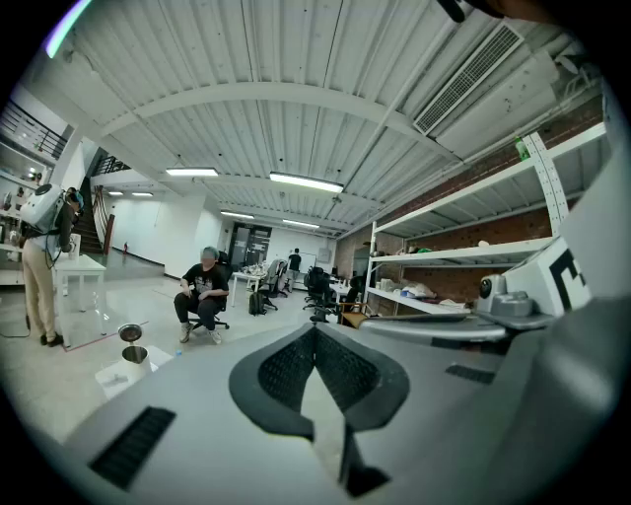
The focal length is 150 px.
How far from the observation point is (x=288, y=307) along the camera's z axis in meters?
3.718

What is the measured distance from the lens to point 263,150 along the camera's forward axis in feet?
6.584

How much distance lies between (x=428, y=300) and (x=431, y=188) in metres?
1.585

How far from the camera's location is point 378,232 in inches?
78.31

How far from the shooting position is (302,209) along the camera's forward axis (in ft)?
14.344

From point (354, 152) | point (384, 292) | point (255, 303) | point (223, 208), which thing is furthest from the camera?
point (223, 208)

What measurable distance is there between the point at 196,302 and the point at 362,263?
2.654 m

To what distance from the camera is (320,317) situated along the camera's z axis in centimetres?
207.0

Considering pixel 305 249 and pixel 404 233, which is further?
pixel 305 249

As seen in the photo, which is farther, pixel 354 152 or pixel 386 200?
pixel 386 200

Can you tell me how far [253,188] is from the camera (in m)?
3.368

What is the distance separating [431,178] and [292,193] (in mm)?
2839

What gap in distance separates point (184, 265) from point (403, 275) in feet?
17.611

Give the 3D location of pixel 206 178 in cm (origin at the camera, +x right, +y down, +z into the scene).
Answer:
(-237.7, -165.4, 269.0)

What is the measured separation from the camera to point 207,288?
5.059 ft

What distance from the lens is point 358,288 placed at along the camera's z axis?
2.032 meters

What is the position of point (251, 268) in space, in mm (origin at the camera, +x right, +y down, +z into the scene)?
(-1488, 401, 3432)

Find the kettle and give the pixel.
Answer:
(135, 353)
